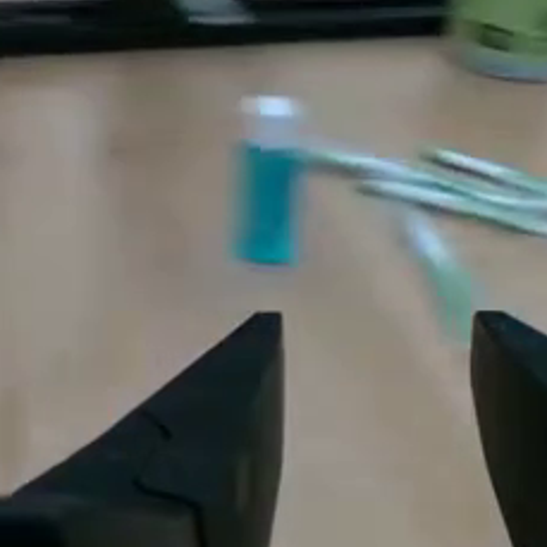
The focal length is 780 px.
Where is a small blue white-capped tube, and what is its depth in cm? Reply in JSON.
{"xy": [268, 173], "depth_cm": 39.5}
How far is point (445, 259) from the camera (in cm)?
43.4
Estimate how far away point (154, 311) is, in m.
0.39
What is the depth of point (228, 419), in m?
0.07
